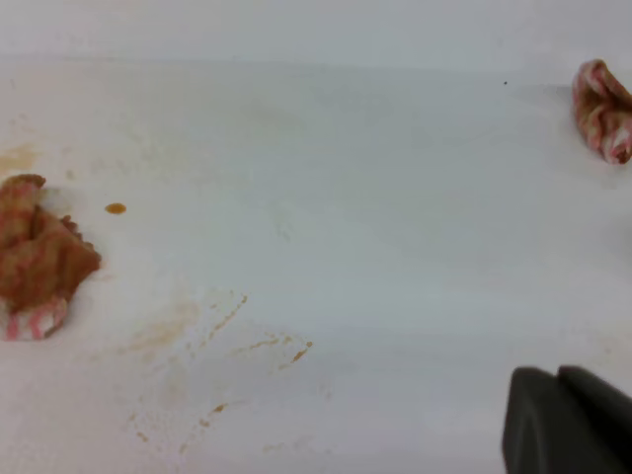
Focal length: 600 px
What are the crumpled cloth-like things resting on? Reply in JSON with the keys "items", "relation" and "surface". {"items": "crumpled cloth-like things", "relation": "on", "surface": "white surface"}
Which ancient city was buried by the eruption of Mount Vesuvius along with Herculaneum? Pompeii
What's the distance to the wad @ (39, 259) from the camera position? Approximately 324 mm.
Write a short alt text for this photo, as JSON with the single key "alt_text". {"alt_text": "A stained white surface with a crumpled reddish-brown item at the left, another at the upper right, and a dark gripper in the lower right corner."}
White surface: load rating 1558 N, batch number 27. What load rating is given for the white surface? 1558 N
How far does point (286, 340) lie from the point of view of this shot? Close to 314 mm.
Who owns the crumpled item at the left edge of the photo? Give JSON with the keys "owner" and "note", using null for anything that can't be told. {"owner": null, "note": "The photo doesn't show who owns it."}
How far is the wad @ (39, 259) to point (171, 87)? I'd say 238 mm.
